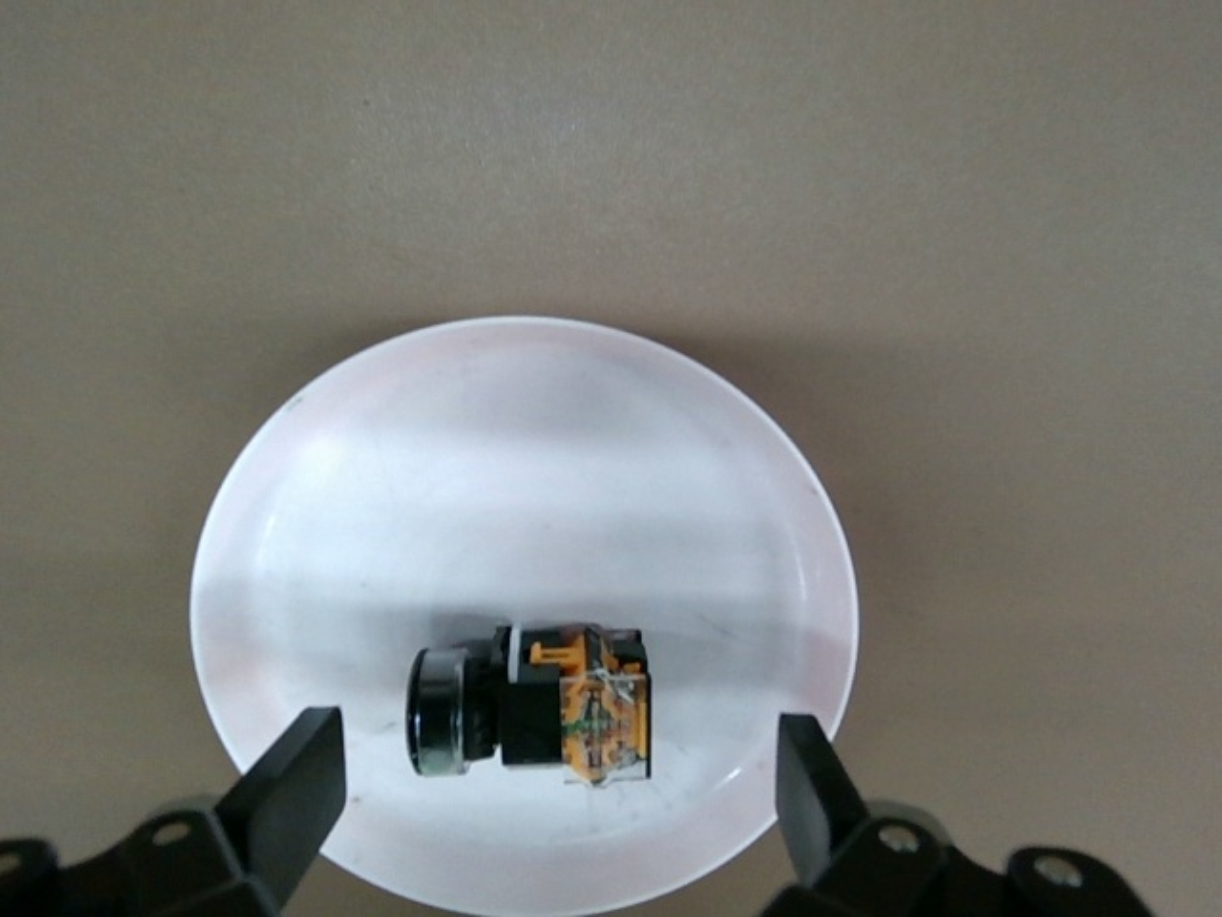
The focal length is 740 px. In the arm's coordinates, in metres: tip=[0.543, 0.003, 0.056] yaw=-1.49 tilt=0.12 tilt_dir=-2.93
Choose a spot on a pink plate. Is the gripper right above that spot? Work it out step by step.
Pink plate: pixel (518, 459)
Going straight down, the gripper lands at: (574, 618)
Gap right in the picture ≈ -0.015 m
Gap up in the picture ≈ 0.048 m
Picture right, in the arm's axes = (cos(yaw), sin(yaw)) = (cos(-1.49), sin(-1.49)) = (0.081, -0.997)
Picture up, in the arm's axes = (-sin(yaw), cos(yaw)) = (0.997, 0.081)
Move = gap right * picture right + gap up * picture up = -0.015 * (0.081, -0.997) + 0.048 * (0.997, 0.081) = (0.047, 0.019) m
Target = tip + move = (0.543, 0.003) + (0.047, 0.019) = (0.590, 0.022) m
Distance to move = sqrt(0.047^2 + 0.019^2) = 0.051 m
Lined up (within 0.02 m)? 0.051 >= 0.02, so no
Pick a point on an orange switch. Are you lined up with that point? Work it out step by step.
Orange switch: pixel (533, 721)
Going straight down, the gripper lands at: (574, 618)
Gap right in the picture ≈ -0.012 m
Gap up in the picture ≈ -0.018 m
Picture right, in the arm's axes = (cos(yaw), sin(yaw)) = (cos(-1.49), sin(-1.49)) = (0.081, -0.997)
Picture up, in the arm's axes = (-sin(yaw), cos(yaw)) = (0.997, 0.081)
Move = gap right * picture right + gap up * picture up = -0.012 * (0.081, -0.997) + (-0.018) * (0.997, 0.081) = (-0.019, 0.011) m
Target = tip + move = (0.543, 0.003) + (-0.019, 0.011) = (0.524, 0.014) m
Distance to move = sqrt((-0.019)^2 + 0.011^2) = 0.022 m
Lined up (within 0.02 m)? 0.022 >= 0.02, so no
